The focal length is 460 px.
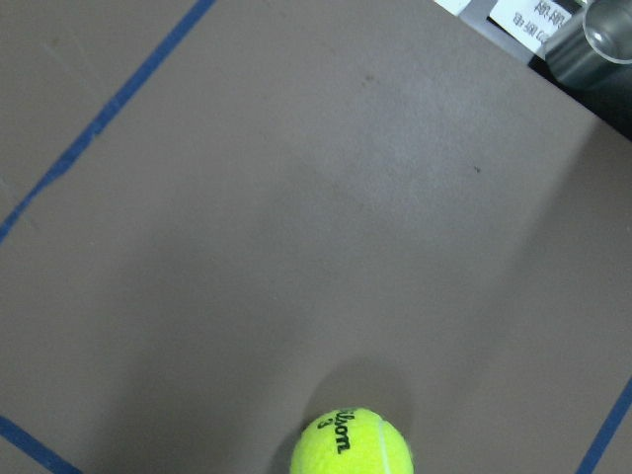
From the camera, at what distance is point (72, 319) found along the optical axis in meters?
0.29

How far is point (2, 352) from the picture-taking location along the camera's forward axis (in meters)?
0.29

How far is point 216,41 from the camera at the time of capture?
0.32 metres

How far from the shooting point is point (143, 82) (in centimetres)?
31.2

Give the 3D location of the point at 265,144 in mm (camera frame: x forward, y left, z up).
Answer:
(314, 36, 62)

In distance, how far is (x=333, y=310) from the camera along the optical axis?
305mm

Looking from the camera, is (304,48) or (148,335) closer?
(148,335)

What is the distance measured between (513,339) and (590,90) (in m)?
0.21

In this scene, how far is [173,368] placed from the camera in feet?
0.96

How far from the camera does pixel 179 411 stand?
29.0 centimetres

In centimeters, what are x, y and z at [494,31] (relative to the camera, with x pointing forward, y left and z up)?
(36.9, -14.3, 16.6)

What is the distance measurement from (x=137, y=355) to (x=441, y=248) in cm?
21.3

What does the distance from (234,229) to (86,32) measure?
171mm

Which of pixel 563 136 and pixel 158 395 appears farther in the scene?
pixel 563 136

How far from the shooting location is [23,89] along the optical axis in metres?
0.30

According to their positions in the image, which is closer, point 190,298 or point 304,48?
point 190,298

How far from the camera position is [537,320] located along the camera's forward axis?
1.034 ft

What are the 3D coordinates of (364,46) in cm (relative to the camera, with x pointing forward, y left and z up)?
(32.8, -3.4, 13.5)

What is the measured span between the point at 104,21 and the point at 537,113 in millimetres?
314

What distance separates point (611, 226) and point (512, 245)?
77 mm
